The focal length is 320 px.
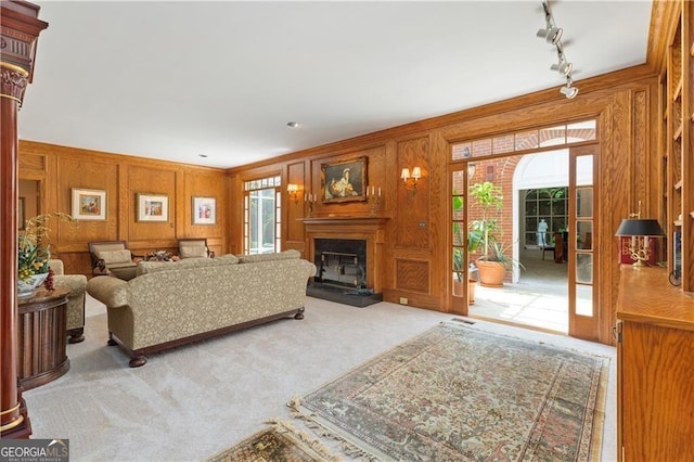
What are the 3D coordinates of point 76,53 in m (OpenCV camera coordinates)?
(-2.43, -1.59, 2.88)

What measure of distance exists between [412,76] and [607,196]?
2404 mm

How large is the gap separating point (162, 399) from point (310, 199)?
4.64 m

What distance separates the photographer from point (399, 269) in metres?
5.15

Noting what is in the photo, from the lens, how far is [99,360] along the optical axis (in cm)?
290

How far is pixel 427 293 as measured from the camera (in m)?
4.78

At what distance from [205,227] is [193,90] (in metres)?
5.19

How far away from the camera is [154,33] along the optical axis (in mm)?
2582

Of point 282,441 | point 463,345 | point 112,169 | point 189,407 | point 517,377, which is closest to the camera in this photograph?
point 282,441

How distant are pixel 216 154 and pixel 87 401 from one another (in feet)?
18.2

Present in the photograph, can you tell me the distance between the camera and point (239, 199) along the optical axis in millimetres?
8320

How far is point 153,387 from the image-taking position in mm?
2422

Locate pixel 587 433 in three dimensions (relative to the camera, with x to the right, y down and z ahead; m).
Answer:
(1.43, 1.20, 1.90)

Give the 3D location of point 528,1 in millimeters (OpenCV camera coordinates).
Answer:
(1257, -1588, 2215)

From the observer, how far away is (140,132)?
535cm

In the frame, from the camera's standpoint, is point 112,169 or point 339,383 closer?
point 339,383

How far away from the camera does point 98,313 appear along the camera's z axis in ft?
14.5

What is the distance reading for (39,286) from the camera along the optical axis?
2865mm

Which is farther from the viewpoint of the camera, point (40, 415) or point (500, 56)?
point (500, 56)

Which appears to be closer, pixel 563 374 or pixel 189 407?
pixel 189 407

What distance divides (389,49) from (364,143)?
2775 mm

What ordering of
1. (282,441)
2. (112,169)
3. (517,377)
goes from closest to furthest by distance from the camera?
(282,441) → (517,377) → (112,169)

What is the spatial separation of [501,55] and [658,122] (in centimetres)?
167
